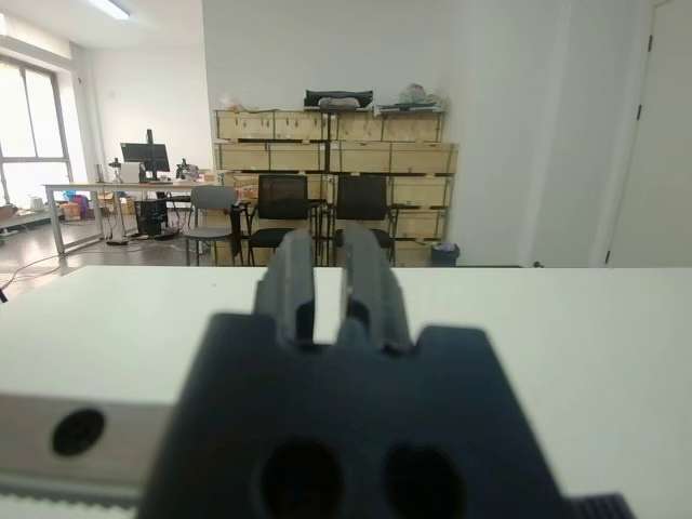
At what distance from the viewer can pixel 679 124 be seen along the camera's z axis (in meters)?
1.727

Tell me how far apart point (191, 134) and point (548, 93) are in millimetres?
4155

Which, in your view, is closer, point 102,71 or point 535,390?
point 535,390

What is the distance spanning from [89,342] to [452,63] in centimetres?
302.0

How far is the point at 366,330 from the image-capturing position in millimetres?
72

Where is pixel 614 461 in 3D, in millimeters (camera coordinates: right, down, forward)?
(218, 152, 234)

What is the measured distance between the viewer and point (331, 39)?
261.5 centimetres

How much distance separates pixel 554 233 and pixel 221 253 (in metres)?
2.670

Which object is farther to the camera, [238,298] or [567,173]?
[567,173]

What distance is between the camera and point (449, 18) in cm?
252.9

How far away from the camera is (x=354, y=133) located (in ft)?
8.802

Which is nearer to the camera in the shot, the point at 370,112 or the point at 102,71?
the point at 370,112

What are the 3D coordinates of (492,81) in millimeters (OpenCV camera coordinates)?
(1183, -1284, 2272)

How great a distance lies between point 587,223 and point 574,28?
52.36 inches

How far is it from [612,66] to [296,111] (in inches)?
87.94

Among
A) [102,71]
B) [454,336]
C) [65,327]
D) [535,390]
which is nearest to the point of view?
[454,336]

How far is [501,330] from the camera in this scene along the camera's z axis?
0.427 meters

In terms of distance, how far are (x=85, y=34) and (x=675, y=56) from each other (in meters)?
5.924

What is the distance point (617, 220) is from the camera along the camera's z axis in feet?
7.241

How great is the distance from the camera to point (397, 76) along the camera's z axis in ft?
8.843

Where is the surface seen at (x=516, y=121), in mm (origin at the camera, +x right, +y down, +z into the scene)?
(1383, -1021, 2325)

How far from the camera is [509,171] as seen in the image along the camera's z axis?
244.3 cm

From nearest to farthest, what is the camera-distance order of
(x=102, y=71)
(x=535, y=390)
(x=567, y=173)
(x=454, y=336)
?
(x=454, y=336), (x=535, y=390), (x=567, y=173), (x=102, y=71)
